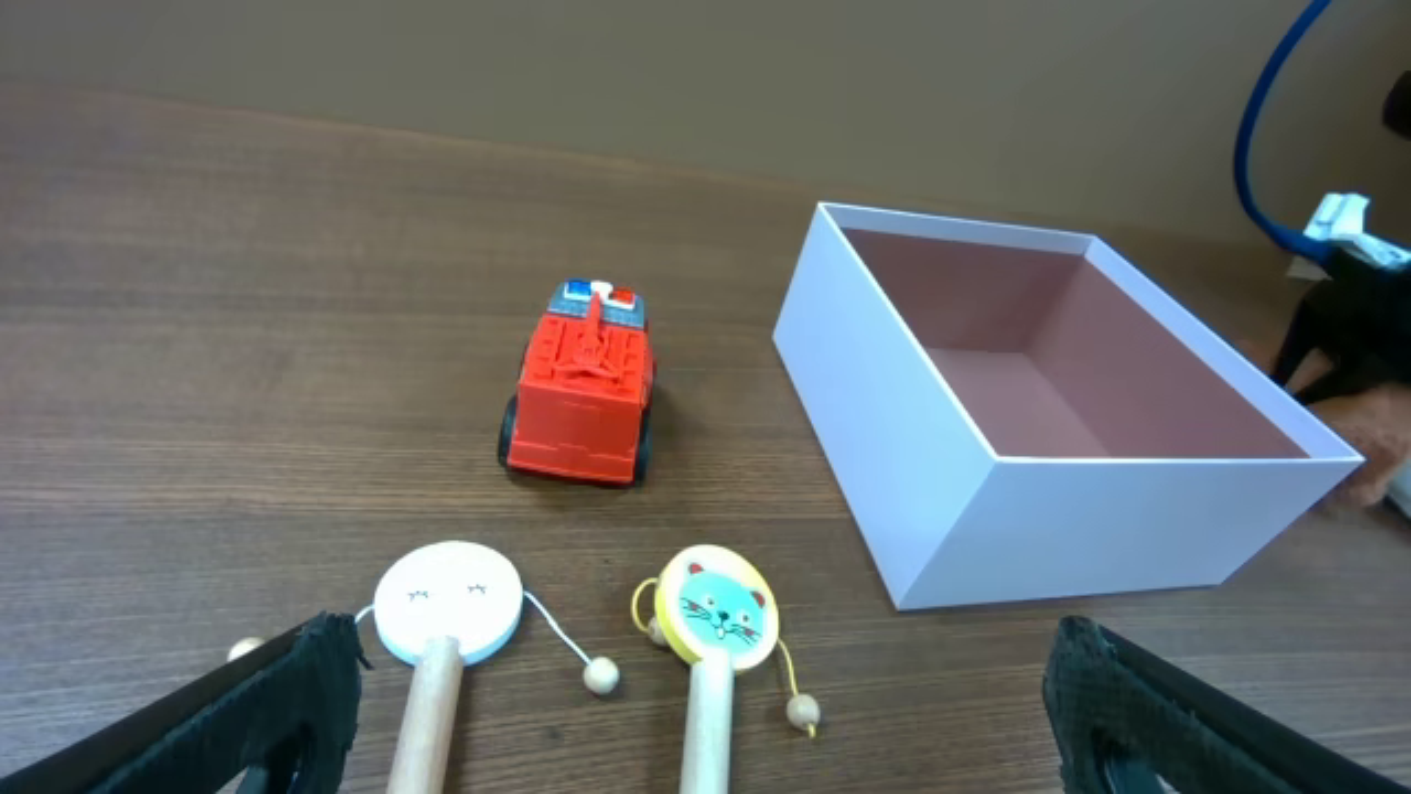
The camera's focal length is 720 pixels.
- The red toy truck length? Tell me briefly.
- It measures roughly 8.2 centimeters.
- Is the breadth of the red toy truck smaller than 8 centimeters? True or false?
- True.
